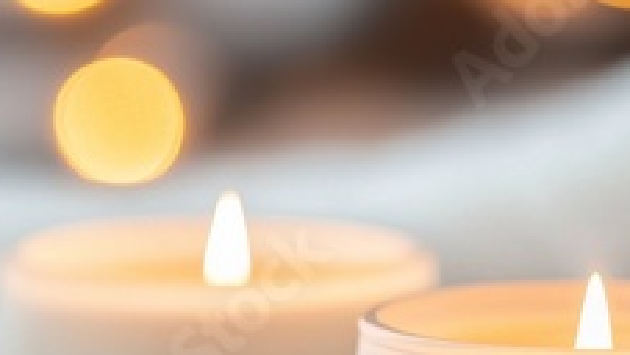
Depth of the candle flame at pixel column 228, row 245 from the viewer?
It's roughly 25.5 inches from the lens.
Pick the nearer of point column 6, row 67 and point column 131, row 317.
Point column 131, row 317 sits closer.
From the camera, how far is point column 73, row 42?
The camera is 34.3 inches from point column 73, row 42.
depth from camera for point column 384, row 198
Its depth is about 30.6 inches.
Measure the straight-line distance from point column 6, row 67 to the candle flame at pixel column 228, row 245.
Looks like 9.4 inches.
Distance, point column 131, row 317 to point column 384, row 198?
Just about 7.2 inches.
